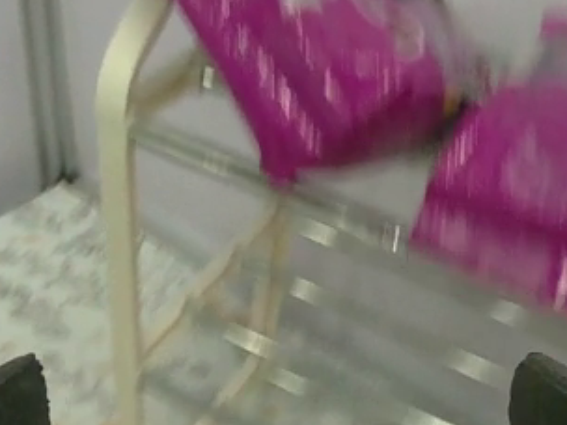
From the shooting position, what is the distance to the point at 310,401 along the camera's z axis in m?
0.68

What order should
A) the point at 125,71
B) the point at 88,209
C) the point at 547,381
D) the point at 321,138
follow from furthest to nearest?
the point at 88,209 > the point at 125,71 > the point at 321,138 > the point at 547,381

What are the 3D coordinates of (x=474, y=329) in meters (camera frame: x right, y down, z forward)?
(0.158, 0.097, 0.661)

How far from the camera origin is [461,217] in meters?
0.24

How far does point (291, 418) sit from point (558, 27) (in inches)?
16.93

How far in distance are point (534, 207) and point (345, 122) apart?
0.214ft

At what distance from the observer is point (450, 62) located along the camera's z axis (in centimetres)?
30.0

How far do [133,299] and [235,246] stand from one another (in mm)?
136

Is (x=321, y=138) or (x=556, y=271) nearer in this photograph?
(x=556, y=271)

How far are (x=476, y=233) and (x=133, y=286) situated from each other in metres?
0.21

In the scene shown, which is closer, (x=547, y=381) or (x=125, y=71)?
(x=547, y=381)

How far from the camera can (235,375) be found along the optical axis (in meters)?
0.68

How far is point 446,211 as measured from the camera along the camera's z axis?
0.25m

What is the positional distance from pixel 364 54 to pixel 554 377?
164 mm

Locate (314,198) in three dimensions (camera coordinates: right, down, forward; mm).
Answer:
(11, -5, 294)

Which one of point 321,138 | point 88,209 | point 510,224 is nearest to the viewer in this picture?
point 510,224

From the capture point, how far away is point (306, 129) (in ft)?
0.88

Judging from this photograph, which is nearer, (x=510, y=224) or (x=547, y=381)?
(x=547, y=381)

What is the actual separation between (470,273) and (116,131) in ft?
0.55

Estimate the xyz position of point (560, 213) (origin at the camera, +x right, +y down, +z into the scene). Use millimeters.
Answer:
(79, 1, 232)

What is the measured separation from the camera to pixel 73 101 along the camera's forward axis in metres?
0.85

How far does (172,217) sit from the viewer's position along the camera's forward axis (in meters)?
0.83

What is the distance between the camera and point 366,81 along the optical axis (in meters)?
0.26
